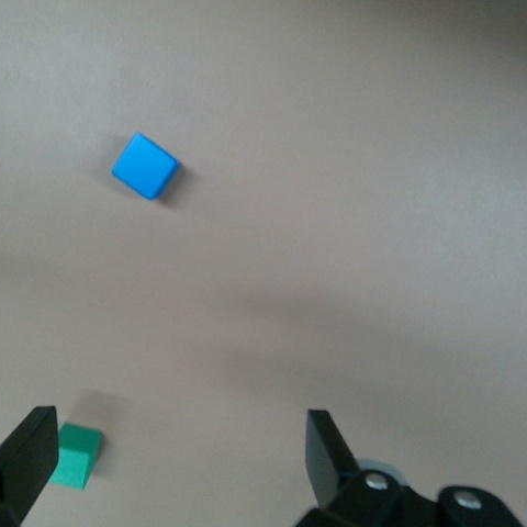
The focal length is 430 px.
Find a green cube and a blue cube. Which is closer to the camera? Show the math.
Green cube: at (75, 455), depth ≈ 48.6 cm
Blue cube: at (145, 167), depth ≈ 42.3 cm
Compare the depths: 42.3 < 48.6
Closer to the camera: blue cube
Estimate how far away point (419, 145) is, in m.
0.460
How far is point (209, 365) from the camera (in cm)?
51.6
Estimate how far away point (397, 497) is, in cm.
9.9
